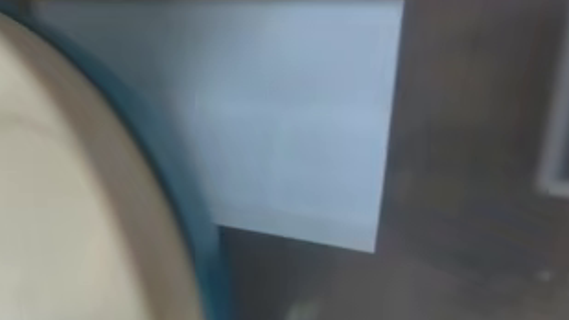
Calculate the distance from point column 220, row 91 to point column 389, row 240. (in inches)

Point column 220, row 91 and point column 389, row 240 are 2.7 in apart.

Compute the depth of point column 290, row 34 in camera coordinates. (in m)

Along the camera's viewing axis, point column 290, row 34 is 0.179 m out.

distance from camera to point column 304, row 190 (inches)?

The distance from the camera to point column 304, row 190 is 7.3 in.

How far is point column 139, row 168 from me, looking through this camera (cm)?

In this image, the depth of point column 139, row 168 is roughly 14.1 cm.

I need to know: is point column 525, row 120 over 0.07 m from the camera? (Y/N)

Y

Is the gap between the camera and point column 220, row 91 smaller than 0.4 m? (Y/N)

Y

